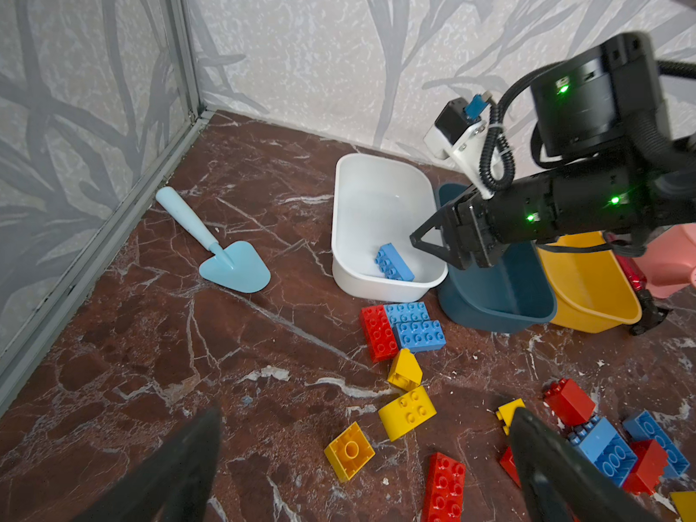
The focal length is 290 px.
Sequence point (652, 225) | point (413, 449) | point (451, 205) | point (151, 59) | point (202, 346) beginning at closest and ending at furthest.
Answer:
point (652, 225) → point (451, 205) → point (413, 449) → point (202, 346) → point (151, 59)

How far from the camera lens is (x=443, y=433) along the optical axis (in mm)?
333

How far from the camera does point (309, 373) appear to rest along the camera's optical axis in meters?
0.343

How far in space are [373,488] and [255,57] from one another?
667mm

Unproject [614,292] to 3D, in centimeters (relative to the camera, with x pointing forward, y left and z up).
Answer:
(46.3, -44.4, -4.8)

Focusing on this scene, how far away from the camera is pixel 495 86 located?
22.22 inches

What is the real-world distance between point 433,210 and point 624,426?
0.376m

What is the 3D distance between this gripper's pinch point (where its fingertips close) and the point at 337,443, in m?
0.214

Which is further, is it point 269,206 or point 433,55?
point 433,55

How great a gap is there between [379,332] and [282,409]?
0.451 feet

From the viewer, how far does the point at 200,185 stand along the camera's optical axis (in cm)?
47.3

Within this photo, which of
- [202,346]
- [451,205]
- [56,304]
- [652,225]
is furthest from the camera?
[56,304]

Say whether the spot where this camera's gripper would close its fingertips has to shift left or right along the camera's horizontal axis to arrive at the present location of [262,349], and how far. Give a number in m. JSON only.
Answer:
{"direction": "left", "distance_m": 0.104}

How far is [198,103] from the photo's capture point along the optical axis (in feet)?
2.022

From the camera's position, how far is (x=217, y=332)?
0.350m

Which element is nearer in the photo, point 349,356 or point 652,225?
point 652,225

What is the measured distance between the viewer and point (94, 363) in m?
0.309

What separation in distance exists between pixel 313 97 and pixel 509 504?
2.242ft

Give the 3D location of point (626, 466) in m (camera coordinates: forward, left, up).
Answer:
(0.326, -0.327, -0.226)

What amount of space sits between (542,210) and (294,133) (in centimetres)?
50.0

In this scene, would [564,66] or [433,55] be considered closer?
[564,66]

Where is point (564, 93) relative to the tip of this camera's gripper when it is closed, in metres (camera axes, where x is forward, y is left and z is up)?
(0.106, -0.150, 0.162)

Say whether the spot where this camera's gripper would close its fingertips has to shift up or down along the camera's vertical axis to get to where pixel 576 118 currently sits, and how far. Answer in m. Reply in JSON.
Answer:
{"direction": "up", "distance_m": 0.146}

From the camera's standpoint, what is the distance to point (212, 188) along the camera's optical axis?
0.476m

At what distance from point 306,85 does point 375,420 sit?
57.6cm

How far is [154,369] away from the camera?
31.6cm

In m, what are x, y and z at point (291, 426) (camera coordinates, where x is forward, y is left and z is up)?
(0.309, 0.058, -0.162)
